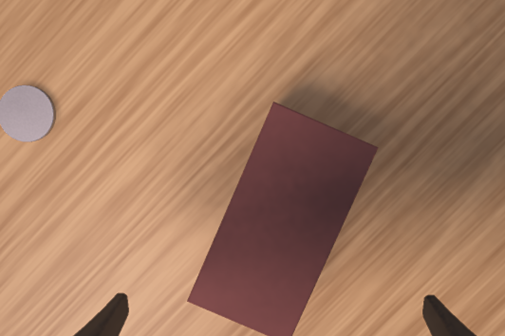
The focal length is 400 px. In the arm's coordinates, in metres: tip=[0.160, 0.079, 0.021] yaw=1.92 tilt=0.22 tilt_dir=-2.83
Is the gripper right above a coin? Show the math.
Coin: pixel (26, 113)
Spot straight below the gripper: (274, 288)
Offset right in the image ≈ -0.092 m
Offset up in the image ≈ 0.056 m
Image right, in the arm's axes = (cos(yaw), sin(yaw)) = (cos(1.92), sin(1.92)) = (-0.342, 0.940)
Image up, in the arm's axes = (-sin(yaw), cos(yaw)) = (-0.940, -0.342)
Move = offset right × image right + offset up × image up = -0.092 × (-0.342, 0.940) + 0.056 × (-0.940, -0.342) = (-0.021, -0.106) m
Target = tip + move = (0.160, 0.079) + (-0.021, -0.106) = (0.139, -0.027) m
Length of the move = √((-0.021)² + (-0.106)²) = 0.108 m
Lined up (within 0.02 m)? 0.108 ≥ 0.02, so no
